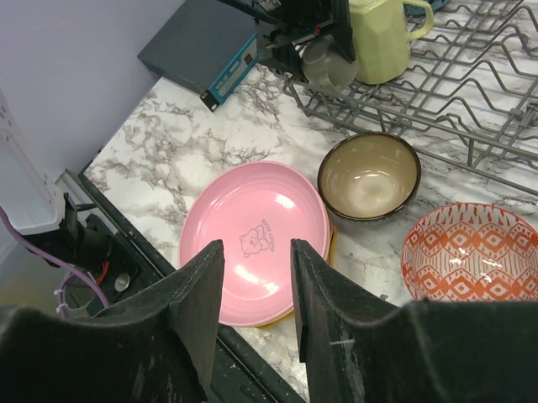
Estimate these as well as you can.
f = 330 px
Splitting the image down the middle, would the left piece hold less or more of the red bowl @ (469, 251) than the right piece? less
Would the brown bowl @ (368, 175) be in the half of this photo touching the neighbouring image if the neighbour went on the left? no
